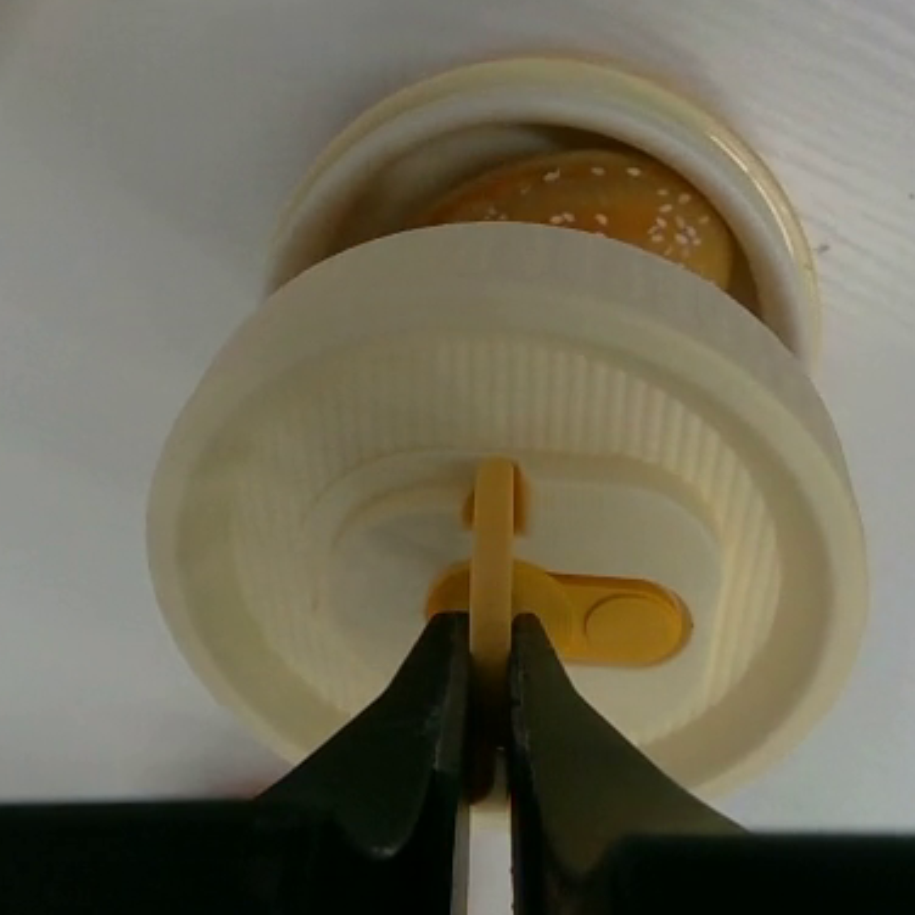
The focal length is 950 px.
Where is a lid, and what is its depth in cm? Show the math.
Pixel: (665, 427)
Opposite edges: (159, 471), (858, 523)
Span in the image = √((858 − 159)² + (523 − 471)²) = 701 px
Real span ≈ 10.4 cm
Distance = focal length × real span / span in the image = 950 × 10.4 / 701 = 14.1 cm
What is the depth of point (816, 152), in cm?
21.0
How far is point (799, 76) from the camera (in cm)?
20.3
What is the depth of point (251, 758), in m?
0.335
